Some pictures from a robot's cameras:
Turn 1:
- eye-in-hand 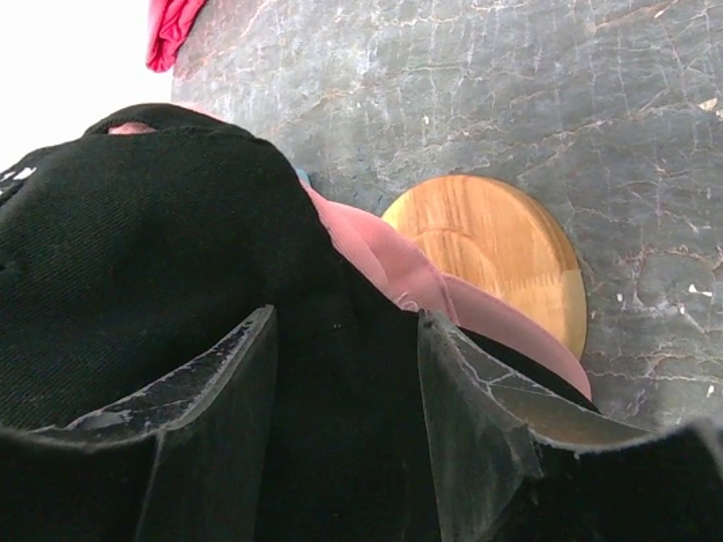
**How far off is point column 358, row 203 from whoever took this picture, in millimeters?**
397

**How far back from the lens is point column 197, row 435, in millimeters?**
69

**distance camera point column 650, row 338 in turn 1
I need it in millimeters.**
243

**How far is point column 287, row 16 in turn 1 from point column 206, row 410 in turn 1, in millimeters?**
465

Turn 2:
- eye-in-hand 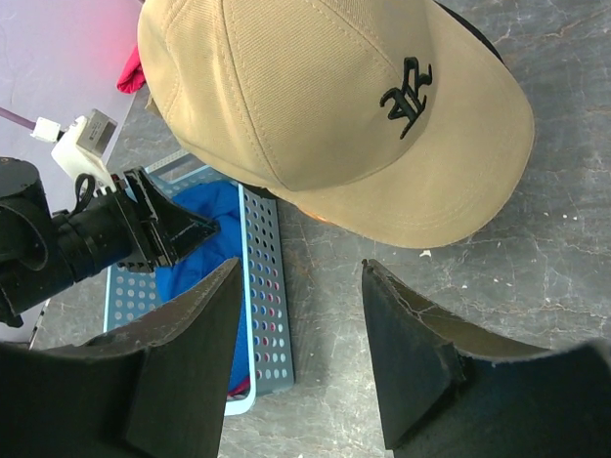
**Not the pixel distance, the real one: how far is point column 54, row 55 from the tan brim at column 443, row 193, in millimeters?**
721

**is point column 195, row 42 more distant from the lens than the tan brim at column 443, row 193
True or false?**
false

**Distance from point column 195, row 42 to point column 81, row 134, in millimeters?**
204

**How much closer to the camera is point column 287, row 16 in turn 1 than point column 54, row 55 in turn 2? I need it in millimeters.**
190

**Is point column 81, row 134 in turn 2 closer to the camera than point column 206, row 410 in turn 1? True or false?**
false

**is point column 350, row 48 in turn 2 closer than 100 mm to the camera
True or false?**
false

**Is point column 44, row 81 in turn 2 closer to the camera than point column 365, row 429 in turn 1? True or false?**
false

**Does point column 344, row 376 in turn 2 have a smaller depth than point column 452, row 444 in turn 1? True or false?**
false

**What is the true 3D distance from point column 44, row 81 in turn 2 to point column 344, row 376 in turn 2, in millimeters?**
693

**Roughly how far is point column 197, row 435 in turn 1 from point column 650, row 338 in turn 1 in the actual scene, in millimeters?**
233

